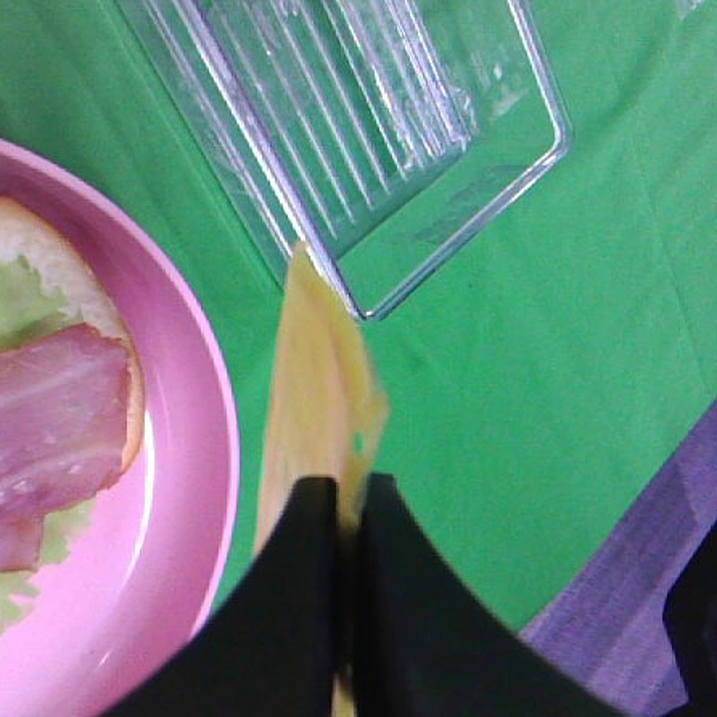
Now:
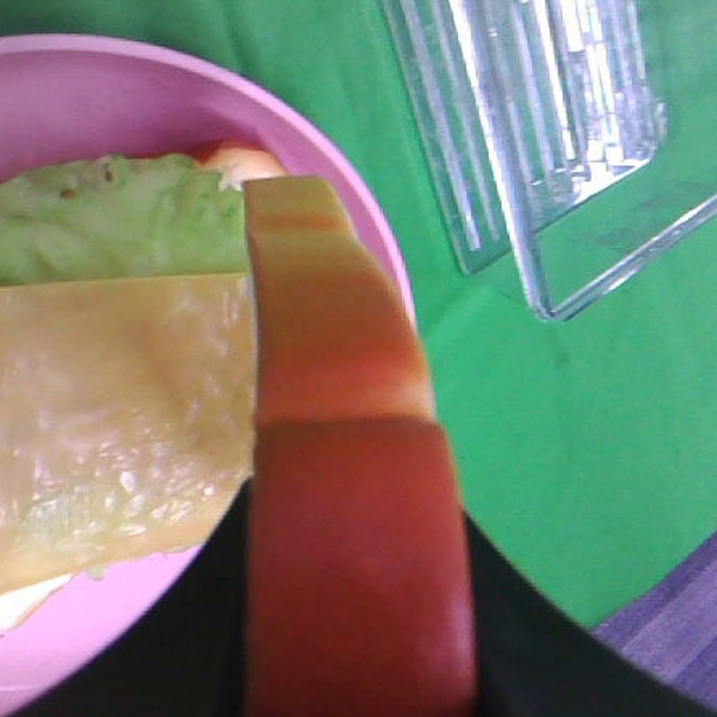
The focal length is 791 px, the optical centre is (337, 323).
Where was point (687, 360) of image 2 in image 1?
[554, 345]
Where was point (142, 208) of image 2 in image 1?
out of view
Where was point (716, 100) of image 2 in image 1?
[514, 84]
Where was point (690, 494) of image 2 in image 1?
[589, 479]
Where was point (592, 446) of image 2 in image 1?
[471, 447]
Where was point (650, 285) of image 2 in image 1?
[497, 276]
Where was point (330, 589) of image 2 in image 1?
moved
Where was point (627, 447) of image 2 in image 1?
[510, 442]
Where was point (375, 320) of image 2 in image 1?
moved
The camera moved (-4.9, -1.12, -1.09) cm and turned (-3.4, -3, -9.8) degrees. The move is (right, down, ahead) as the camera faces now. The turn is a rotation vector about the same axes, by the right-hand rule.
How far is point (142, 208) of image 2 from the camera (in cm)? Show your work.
Match in image 1: out of view, so can't triangulate
Estimated depth ≈ 20.9 cm
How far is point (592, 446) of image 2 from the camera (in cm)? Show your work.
Match in image 1: (471, 447)
Lens distortion: small
Corrected for the turn = (471, 447) rotated by (3.4, 3, 9.8) degrees = (493, 425)
Parallax in x = 493 − 592 = -99 px
Pixels from centre = 493 − 337 = 156 px
Depth = (focal length × move right − pixels from centre × move ahead) / parallax = (791 × (-4.9) − 156 × (-1.09)) / (-99) = (-3875.9 − (-170.04)) / (-99) = -3705.86 / (-99) = 37.4 cm
